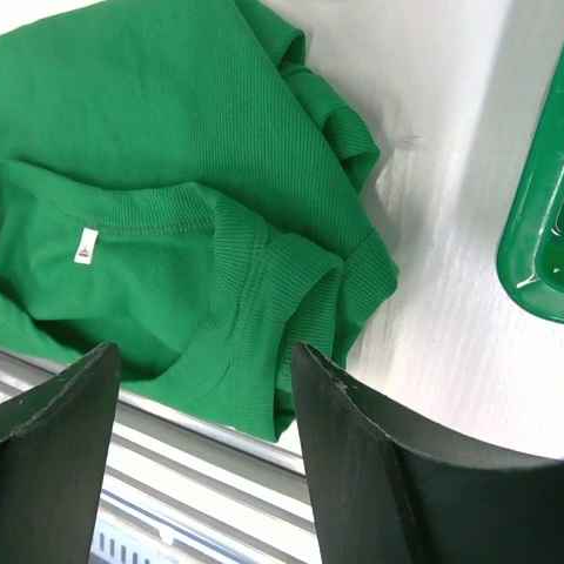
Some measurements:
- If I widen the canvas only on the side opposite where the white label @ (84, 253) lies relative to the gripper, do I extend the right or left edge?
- Right
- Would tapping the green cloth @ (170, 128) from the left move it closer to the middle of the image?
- Yes
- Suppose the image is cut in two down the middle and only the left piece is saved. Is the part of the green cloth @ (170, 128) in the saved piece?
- Yes
